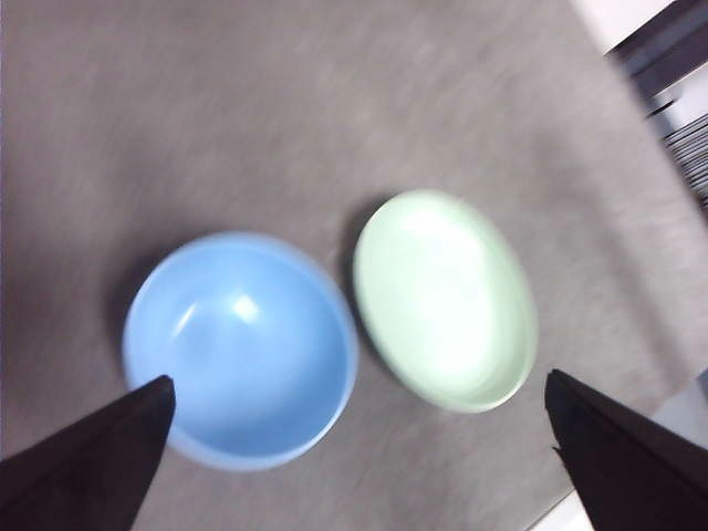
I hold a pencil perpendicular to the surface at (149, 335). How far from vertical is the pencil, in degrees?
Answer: around 54 deg
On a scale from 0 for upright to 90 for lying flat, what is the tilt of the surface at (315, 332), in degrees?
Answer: around 31 deg
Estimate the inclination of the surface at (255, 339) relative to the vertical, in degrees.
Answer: around 78 deg
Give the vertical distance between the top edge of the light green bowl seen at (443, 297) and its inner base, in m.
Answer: around 0.022 m
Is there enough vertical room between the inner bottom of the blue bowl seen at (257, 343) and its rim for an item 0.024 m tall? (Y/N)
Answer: Y
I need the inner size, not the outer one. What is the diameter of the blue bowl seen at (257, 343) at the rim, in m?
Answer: around 0.130 m
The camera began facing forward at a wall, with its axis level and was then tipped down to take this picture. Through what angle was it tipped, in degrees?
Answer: around 50 deg
